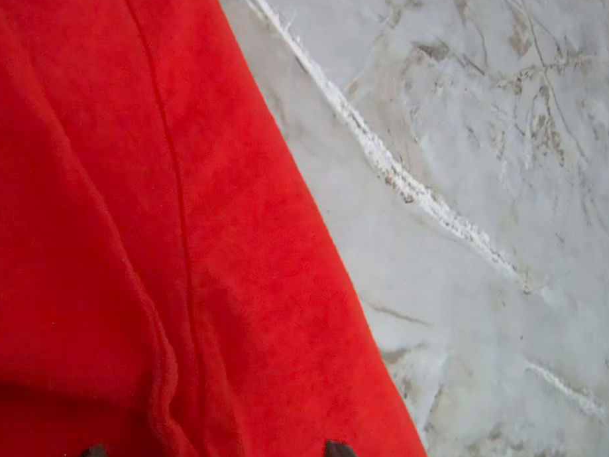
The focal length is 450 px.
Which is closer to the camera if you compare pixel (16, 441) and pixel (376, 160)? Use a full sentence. In this photo, of pixel (16, 441) and pixel (376, 160), the one closer to the camera is pixel (16, 441).
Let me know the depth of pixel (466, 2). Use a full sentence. In this image, the depth of pixel (466, 2) is roughly 239 mm.
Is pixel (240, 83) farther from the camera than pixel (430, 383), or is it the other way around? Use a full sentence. Of pixel (240, 83) and pixel (430, 383), the one farther from the camera is pixel (430, 383).
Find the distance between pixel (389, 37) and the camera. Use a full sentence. The camera depth at pixel (389, 37) is 193 mm.
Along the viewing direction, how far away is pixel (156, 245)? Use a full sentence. The z-distance from the camera to pixel (156, 245) is 109 mm.
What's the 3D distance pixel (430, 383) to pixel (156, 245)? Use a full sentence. In the real scene, pixel (430, 383) and pixel (156, 245) are separated by 113 mm, point to point.
